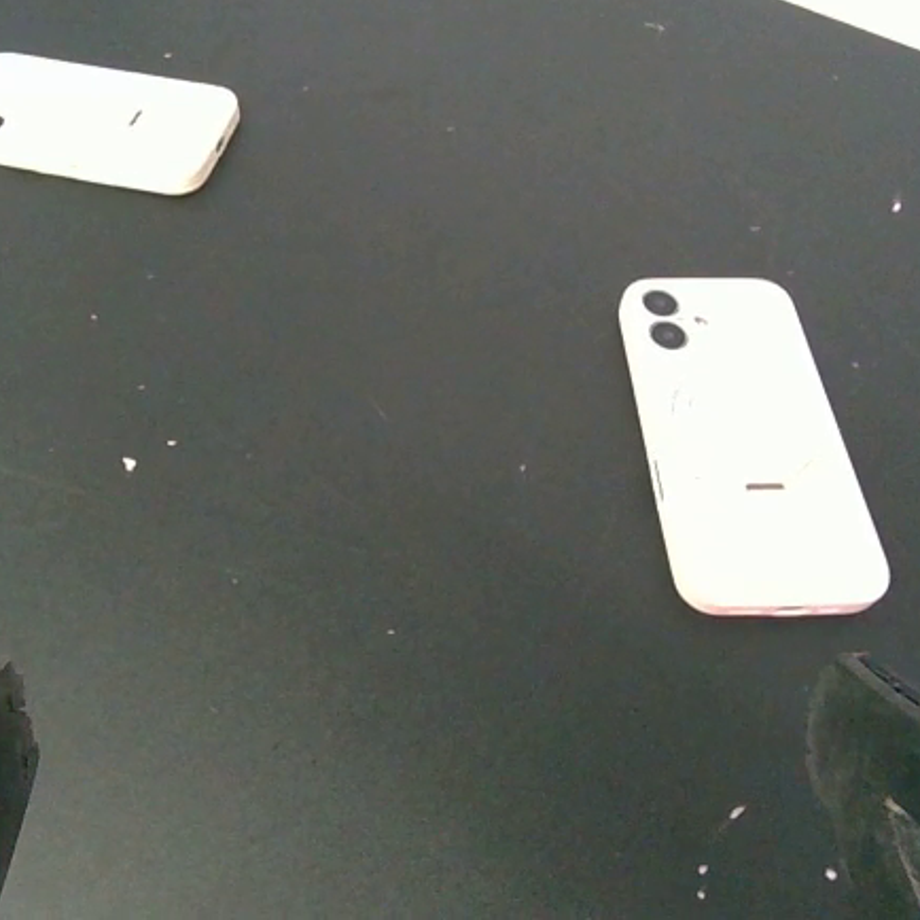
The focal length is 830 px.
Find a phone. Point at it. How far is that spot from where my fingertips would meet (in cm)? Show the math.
Where the fingertips would meet: at (420, 702), depth: about 9.6 cm
Phone: at (766, 518), depth: about 30.1 cm
Forward = object depth - fingertip depth = 30.1 - 9.6 = 20.5 cm
Right of the fingertips: about 13.2 cm
Down from the fingertips: about 0.5 cm
Distance = sqrt(forward^2 + right^2 + down^2) = sqrt(20.5^2 + 13.2^2 + 0.5^2) = 24.4 cm
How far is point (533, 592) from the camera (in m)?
0.297
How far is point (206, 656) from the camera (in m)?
0.283
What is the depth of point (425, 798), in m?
0.259
